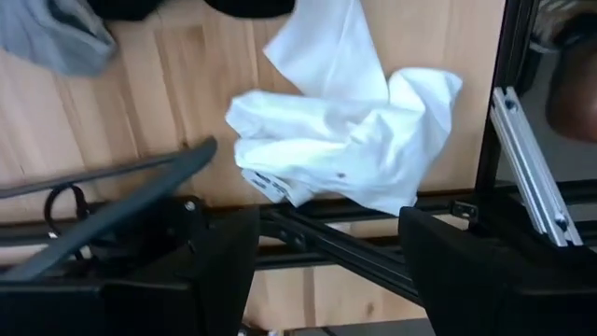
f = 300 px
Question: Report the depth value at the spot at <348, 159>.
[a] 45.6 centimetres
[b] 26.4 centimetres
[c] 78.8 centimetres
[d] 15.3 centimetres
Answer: b

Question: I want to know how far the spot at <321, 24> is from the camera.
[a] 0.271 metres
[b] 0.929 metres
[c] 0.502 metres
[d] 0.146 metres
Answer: a

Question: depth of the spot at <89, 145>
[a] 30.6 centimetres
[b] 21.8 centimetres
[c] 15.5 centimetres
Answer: a

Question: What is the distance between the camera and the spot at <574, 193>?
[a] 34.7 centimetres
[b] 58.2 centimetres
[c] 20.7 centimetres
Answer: a

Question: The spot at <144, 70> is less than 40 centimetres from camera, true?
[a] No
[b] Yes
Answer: b

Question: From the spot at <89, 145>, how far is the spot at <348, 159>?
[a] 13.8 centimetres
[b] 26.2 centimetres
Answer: b

